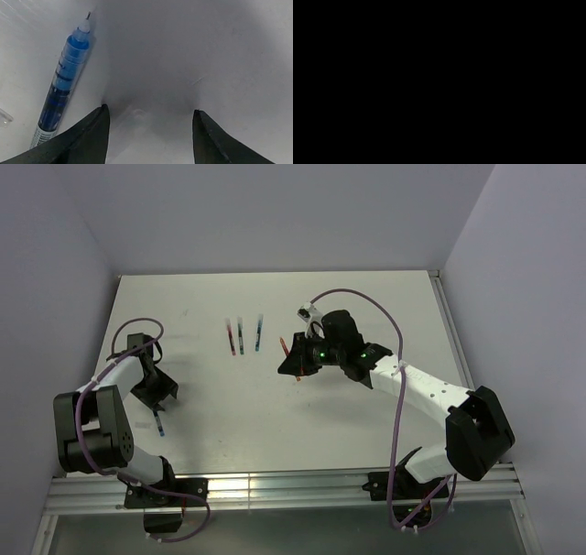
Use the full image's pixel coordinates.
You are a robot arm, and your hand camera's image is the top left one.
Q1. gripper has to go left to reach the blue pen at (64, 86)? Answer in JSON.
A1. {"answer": true}

